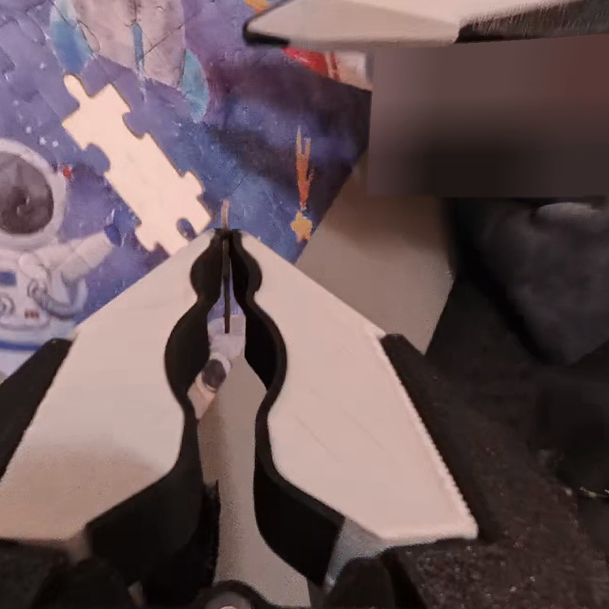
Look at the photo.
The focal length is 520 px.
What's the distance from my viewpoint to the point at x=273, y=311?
101 mm.
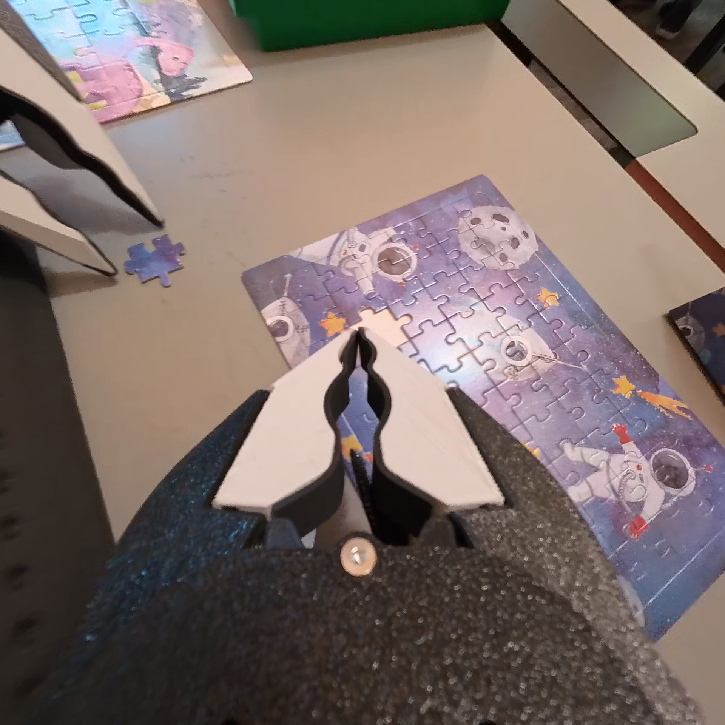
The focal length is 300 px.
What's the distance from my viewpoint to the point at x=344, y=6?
273 mm.
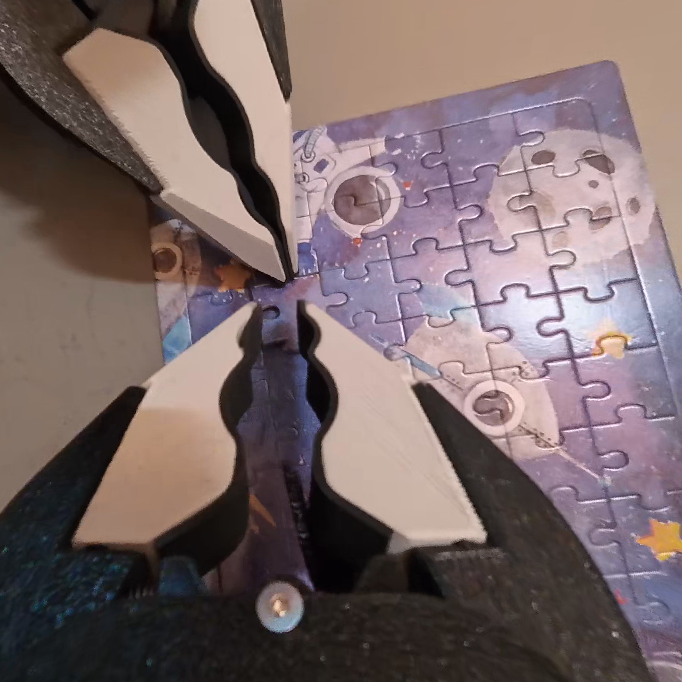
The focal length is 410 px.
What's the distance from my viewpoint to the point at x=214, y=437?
78 mm.
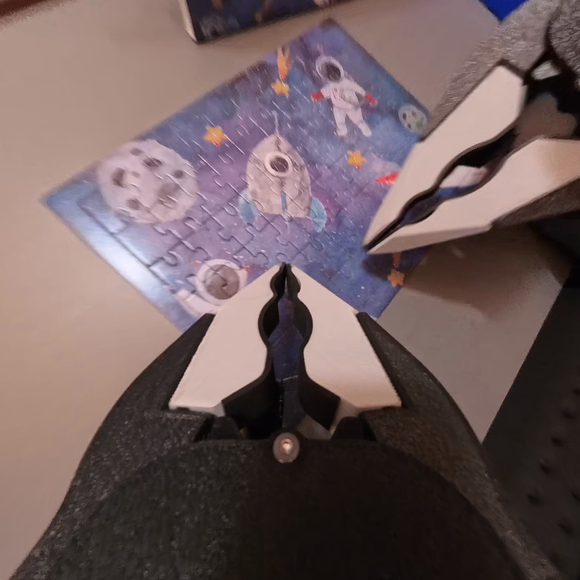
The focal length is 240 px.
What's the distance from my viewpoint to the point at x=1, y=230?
145 mm.
